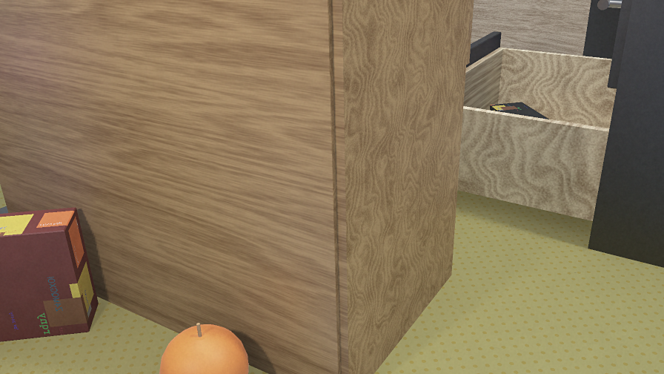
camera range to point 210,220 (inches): 16.8
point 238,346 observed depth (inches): 16.5
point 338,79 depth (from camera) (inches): 12.9
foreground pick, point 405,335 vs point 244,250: point 244,250
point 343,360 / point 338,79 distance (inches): 7.6
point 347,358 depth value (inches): 16.1
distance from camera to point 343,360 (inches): 16.2
